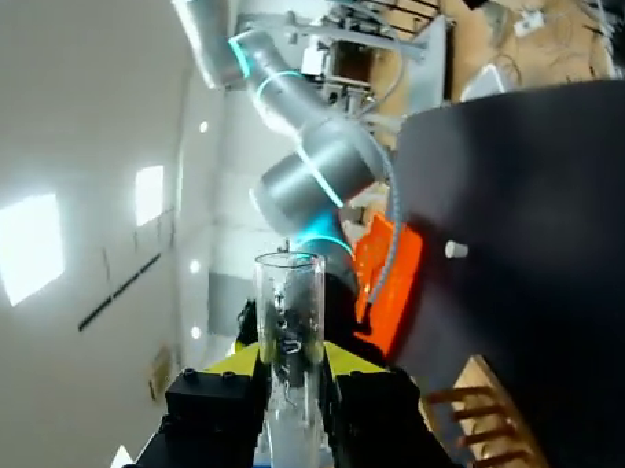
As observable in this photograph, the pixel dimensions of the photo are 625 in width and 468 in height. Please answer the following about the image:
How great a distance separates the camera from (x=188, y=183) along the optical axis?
3.933m

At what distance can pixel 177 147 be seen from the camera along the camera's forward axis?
3.499 metres

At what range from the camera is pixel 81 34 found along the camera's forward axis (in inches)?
47.25

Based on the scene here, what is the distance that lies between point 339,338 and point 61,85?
2.228 m

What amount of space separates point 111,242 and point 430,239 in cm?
275.0

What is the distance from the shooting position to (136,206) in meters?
2.640

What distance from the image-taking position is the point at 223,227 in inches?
215.33

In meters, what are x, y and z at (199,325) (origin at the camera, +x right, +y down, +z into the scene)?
(-2.230, 1.854, 5.335)

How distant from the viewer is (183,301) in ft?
13.903

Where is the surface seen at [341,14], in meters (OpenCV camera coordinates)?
(0.555, -3.599, 3.783)

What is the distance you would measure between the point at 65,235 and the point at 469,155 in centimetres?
238.4

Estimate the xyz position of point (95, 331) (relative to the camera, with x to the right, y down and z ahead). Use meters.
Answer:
(-1.966, 0.902, 2.019)

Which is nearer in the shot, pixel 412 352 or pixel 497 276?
pixel 497 276

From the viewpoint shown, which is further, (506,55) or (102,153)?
(102,153)

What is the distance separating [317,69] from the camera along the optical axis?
4644 mm

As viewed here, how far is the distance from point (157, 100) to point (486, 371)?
3.472 metres

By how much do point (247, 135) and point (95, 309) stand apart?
157.05 inches

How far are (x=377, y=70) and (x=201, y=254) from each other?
14.236 feet

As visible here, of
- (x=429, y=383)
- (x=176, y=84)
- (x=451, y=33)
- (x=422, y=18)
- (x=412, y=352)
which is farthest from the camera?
(x=176, y=84)

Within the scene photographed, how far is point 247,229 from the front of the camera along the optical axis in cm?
549.8

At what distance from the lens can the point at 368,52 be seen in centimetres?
444.3

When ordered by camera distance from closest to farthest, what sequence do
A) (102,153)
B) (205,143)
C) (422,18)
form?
(102,153)
(422,18)
(205,143)

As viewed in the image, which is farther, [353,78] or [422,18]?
[353,78]
